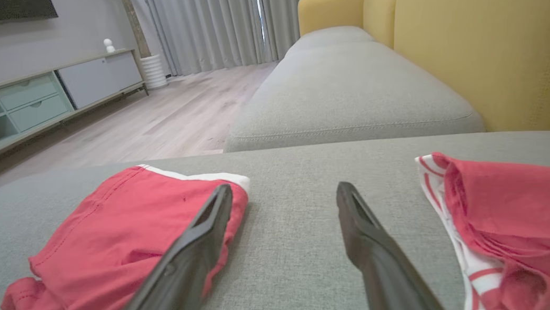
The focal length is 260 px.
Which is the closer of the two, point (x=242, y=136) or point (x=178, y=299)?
point (x=178, y=299)

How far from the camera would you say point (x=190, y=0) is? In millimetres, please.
3440

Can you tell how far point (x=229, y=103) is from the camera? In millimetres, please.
2105

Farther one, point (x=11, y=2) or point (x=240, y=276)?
point (x=11, y=2)

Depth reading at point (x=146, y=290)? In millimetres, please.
61

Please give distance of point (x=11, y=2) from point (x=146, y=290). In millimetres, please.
2874

